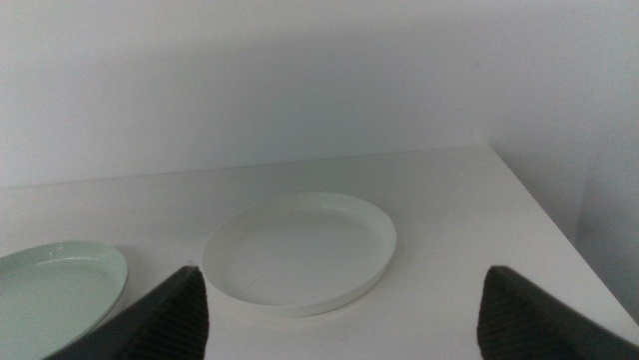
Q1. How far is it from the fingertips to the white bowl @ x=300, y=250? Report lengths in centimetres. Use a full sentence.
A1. The distance from the fingertips to the white bowl @ x=300, y=250 is 33 cm.

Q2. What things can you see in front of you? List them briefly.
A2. I can see a round white dish, a pale green dish, a white table, plain walls and two dark gripper fingers.

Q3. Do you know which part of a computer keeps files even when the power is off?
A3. The storage drive, such as an SSD.

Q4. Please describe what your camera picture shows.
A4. Two shallow round dishes sit on a white surface against plain pale walls, with the dark tips of my gripper at the bottom edge.

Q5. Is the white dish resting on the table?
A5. Yes, it is.

